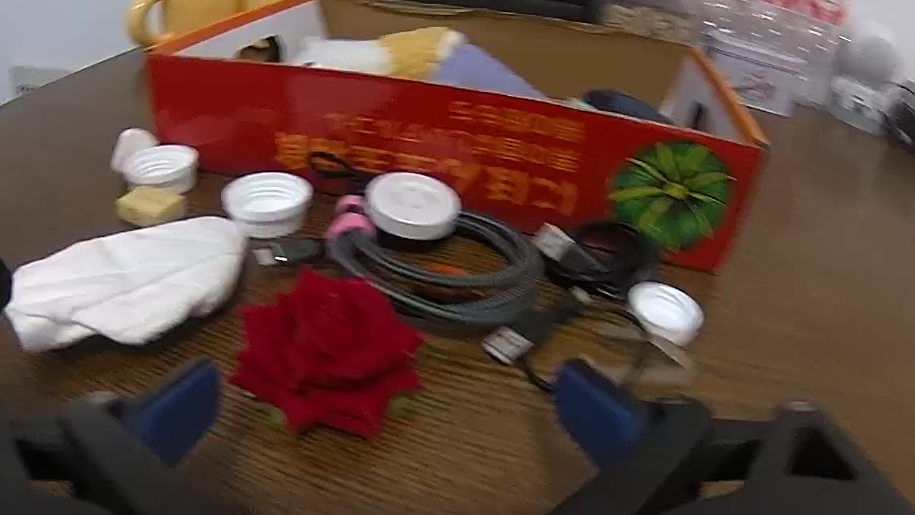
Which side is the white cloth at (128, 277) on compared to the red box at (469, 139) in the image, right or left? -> Left.
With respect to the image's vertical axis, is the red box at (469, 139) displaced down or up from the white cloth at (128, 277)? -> Up.
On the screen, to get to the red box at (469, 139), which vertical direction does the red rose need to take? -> Up.
